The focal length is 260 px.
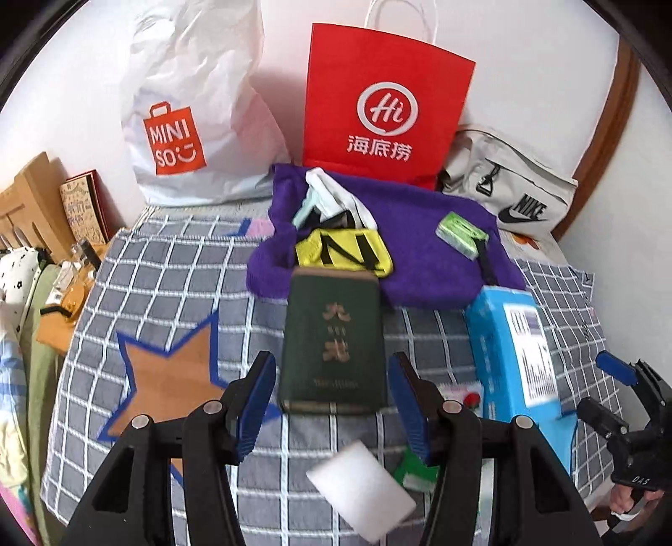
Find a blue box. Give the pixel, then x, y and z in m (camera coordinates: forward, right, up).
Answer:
(513, 340), at (0.213, 0.185, -0.050)

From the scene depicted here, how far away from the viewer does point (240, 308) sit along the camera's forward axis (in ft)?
0.854

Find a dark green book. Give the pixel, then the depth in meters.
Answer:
(334,340), 0.190 meters

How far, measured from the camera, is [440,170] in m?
0.400

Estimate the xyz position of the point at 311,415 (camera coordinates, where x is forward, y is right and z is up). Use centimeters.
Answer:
(21.1, -1.9, -11.0)

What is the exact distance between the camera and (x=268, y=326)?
25.4 cm

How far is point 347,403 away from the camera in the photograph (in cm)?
16.5

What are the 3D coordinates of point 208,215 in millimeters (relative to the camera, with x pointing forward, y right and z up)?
(334, -180, 111)

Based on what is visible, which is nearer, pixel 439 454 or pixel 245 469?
pixel 439 454

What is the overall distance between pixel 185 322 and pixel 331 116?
32.4cm

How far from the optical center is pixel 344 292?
21.6 cm

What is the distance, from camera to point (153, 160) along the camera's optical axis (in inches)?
10.00

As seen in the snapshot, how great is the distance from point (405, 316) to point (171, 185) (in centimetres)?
36.3

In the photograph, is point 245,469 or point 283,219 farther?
point 283,219

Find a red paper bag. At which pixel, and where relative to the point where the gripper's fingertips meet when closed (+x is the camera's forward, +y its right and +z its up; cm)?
[387,114], offset (16.2, 7.7, 28.3)

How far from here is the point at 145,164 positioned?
0.856 ft

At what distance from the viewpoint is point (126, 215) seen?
1.722 ft

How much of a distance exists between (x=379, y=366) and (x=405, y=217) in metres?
0.273

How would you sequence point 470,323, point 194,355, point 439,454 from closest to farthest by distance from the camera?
point 439,454
point 194,355
point 470,323

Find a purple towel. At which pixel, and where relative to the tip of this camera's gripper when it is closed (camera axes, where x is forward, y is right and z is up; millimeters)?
(420, 235), offset (232, 132, 118)

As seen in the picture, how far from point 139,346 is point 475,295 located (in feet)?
1.251

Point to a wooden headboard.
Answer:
(30, 202)

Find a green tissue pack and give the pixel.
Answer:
[460,229]
